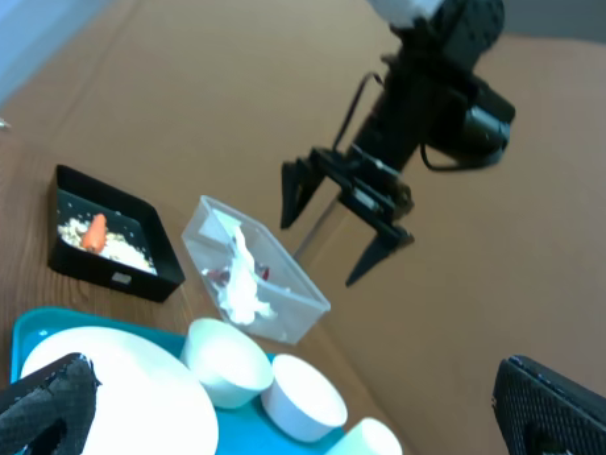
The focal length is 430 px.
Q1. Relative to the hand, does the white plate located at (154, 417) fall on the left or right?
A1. left

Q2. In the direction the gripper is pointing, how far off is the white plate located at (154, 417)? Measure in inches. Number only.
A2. 8.9

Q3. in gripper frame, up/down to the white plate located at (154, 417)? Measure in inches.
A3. down: 10.9

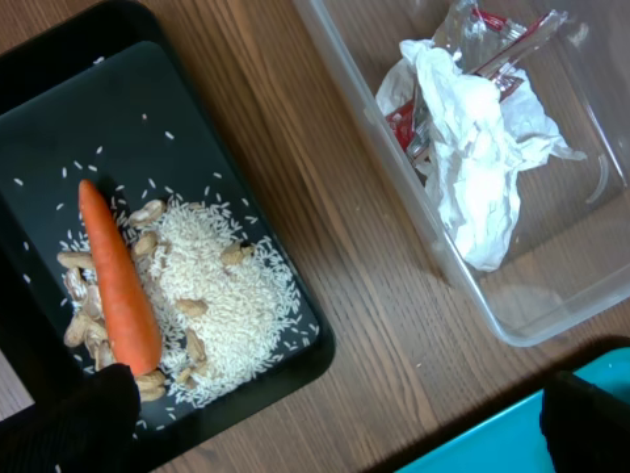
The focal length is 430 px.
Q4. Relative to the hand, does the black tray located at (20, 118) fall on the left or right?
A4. left

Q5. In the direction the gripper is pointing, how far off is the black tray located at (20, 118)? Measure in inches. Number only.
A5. 8.9

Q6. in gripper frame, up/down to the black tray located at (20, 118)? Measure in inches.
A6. up: 0.7

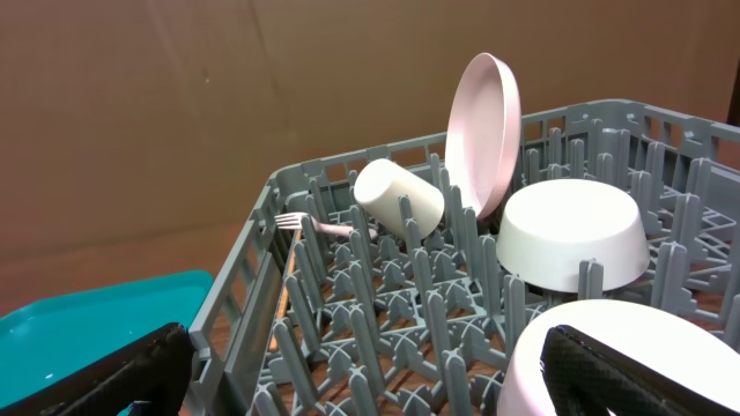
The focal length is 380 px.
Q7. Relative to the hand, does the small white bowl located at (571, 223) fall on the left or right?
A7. right

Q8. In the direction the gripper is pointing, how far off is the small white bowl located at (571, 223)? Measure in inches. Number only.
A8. 7.2

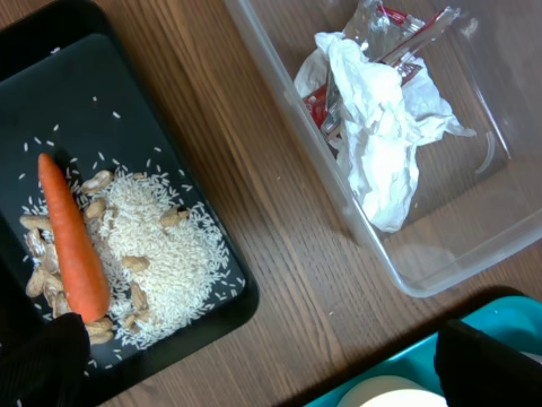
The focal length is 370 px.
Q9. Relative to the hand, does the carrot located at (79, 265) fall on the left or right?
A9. left

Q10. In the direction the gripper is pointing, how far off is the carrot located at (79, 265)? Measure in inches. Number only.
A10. 6.3

